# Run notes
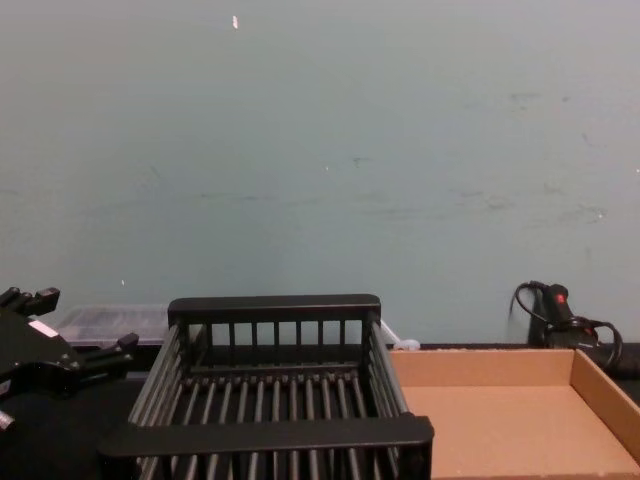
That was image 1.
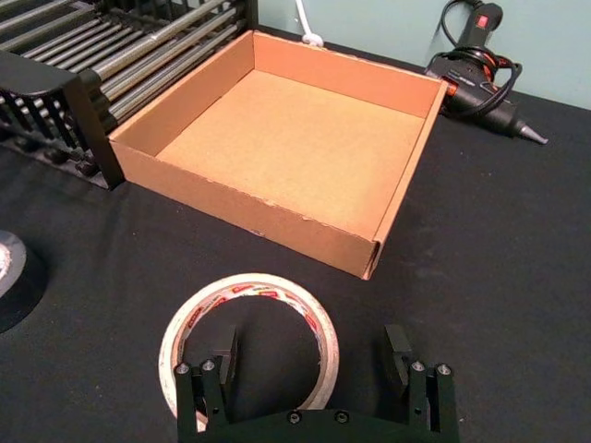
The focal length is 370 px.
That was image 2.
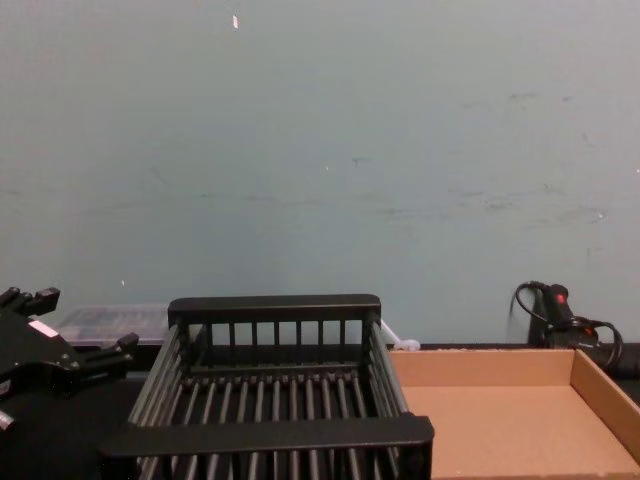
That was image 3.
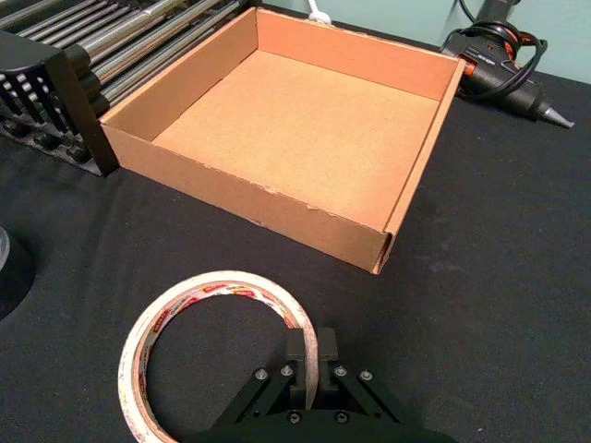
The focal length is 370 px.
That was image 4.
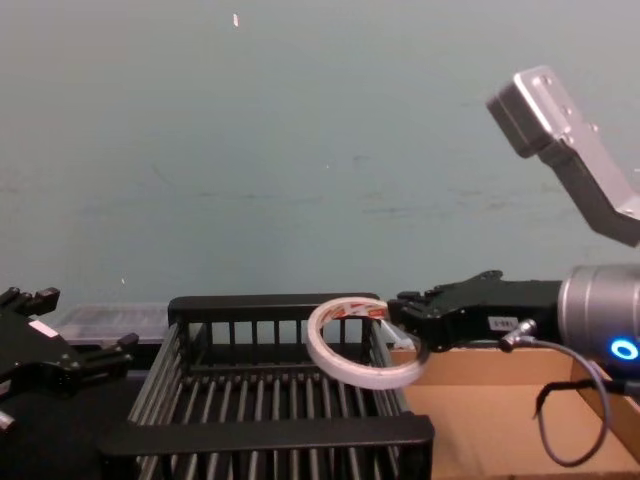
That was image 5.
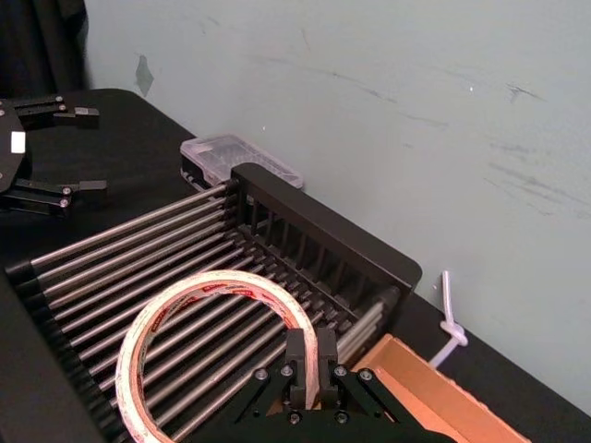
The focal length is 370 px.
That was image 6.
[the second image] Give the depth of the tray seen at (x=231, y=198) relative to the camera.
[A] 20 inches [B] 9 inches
B
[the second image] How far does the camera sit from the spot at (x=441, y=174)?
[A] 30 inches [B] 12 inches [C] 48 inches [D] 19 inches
B
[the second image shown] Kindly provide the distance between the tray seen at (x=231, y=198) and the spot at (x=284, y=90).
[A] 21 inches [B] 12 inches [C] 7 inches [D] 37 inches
C
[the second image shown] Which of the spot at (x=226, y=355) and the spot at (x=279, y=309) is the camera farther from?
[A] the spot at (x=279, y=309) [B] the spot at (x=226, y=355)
A
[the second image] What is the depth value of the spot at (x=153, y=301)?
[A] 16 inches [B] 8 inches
B
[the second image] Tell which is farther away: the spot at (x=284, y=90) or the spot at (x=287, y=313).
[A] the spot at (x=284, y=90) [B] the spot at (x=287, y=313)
A
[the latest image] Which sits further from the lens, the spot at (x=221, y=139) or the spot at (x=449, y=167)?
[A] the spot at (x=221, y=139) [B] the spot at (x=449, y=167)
A
